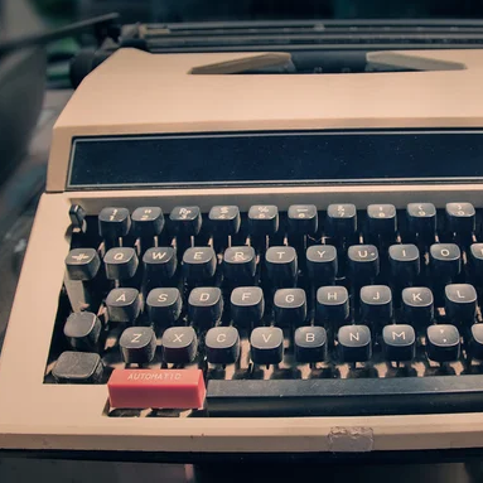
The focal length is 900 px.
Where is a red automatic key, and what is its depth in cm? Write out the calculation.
Position in the image: (157, 389)
Opposite edges: (109, 389), (204, 389)
Size in the image = 204 - 109 = 95 px
True size ≈ 4.1 cm
Distance from the camera = focal length · true size / size in the image = 900 · 4.1 / 95 = 38.8 cm
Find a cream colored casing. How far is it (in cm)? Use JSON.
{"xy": [329, 105], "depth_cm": 45.4}
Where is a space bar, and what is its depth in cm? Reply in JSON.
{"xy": [376, 395], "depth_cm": 38.8}
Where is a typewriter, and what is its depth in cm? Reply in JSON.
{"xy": [329, 264], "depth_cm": 41.5}
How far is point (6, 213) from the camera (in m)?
0.562
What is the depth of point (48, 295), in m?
0.413
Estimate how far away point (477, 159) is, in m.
0.442
